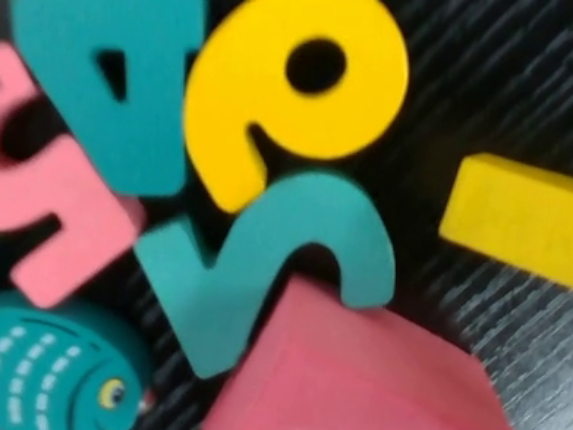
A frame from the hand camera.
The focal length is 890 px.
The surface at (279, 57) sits 134 mm from the camera.
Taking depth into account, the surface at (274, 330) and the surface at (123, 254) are 34 mm apart.
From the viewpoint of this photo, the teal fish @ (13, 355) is 141 mm away.
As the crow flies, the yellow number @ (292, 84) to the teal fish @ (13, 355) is 61 mm.
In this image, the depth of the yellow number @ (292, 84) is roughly 142 mm.
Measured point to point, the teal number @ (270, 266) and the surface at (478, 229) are 33 mm apart.
